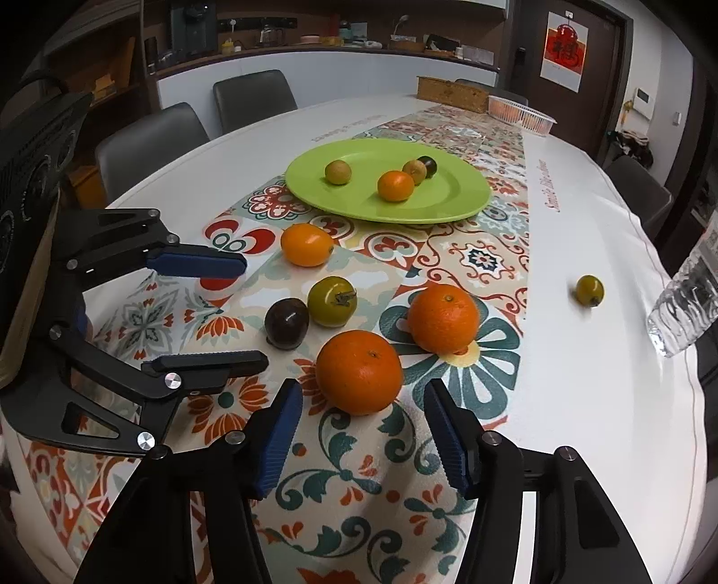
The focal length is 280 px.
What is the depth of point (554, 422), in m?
0.125
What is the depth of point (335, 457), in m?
0.117
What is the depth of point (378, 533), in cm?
9.4
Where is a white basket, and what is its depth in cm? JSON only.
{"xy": [517, 114], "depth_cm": 64.2}
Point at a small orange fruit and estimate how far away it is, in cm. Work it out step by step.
Pixel: (308, 246)
Endpoints: (299, 265), (312, 225)
Size in pixels = sqrt((312 - 299)**2 + (265 - 225)**2) = 42 px
Real size ~ 2.9 cm
Depth = focal length * real size / size in pixels = 280 * 2.9 / 42 = 19.3 cm
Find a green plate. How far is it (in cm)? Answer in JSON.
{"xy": [457, 191], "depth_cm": 26.0}
